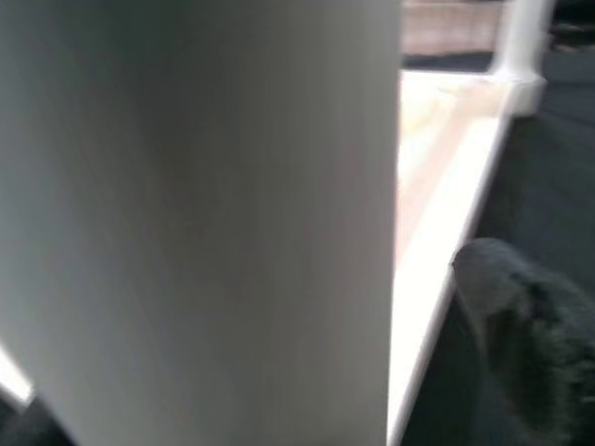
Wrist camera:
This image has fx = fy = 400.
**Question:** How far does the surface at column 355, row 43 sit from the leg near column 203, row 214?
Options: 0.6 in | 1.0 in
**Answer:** 1.0 in

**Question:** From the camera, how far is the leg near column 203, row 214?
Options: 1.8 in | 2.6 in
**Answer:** 1.8 in

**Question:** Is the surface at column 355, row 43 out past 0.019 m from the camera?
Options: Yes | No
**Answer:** Yes

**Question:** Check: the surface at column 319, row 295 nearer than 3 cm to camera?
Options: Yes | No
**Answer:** No

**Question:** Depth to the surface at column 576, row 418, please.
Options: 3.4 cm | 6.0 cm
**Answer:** 6.0 cm

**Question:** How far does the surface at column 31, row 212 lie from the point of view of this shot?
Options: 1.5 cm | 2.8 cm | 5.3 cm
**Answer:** 5.3 cm

